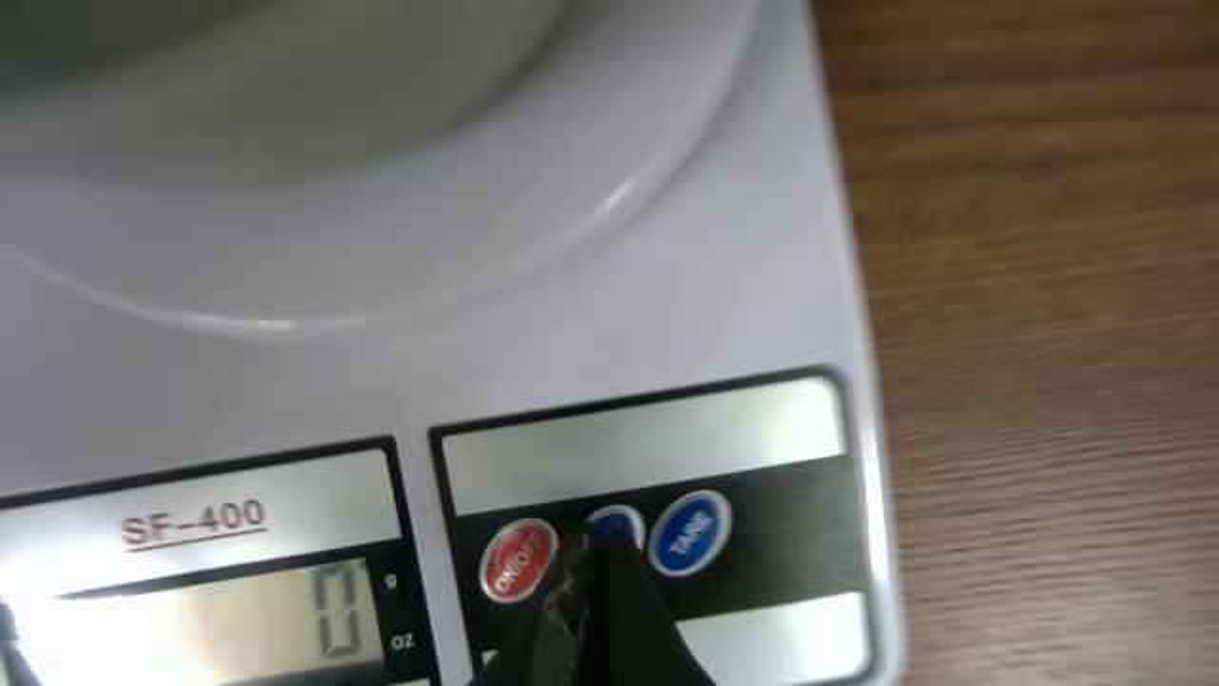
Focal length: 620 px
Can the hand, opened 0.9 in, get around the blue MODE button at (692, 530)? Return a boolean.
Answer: true
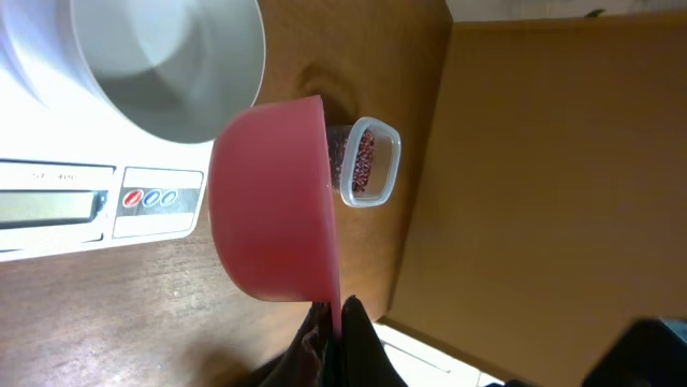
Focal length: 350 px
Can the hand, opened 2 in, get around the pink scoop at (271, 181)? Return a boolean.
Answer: true
